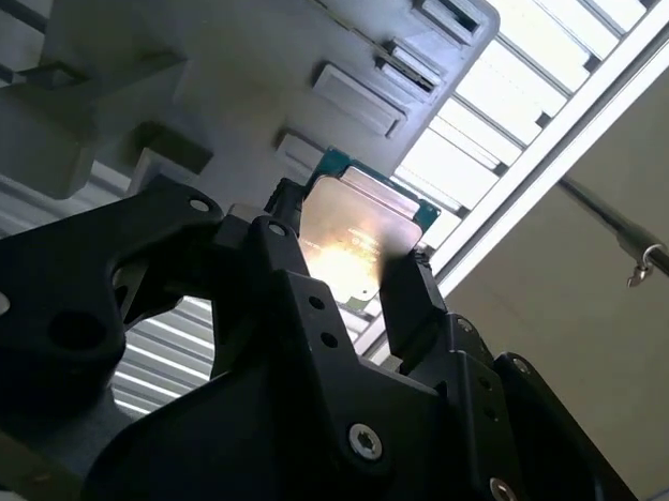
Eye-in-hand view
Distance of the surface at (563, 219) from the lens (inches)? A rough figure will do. 48 in
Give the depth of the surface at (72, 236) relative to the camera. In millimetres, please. 77 mm
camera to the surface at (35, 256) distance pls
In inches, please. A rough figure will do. 3 in
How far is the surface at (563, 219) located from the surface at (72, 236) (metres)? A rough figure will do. 1.35 m
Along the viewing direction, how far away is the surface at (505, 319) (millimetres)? 1419 mm
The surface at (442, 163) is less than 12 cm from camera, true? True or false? False
